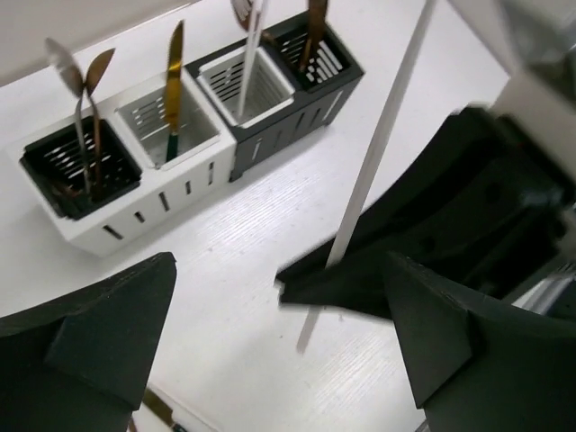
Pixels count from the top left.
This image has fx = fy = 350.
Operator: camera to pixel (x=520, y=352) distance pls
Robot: 2.4 inches
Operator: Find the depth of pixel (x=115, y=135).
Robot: 13.5 inches
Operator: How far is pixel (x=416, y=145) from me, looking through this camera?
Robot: 22.9 inches
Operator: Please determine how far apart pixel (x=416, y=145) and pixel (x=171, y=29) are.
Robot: 16.7 inches
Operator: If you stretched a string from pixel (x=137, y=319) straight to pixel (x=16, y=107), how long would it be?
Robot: 19.4 inches
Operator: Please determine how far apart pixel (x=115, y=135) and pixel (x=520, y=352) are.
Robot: 14.5 inches
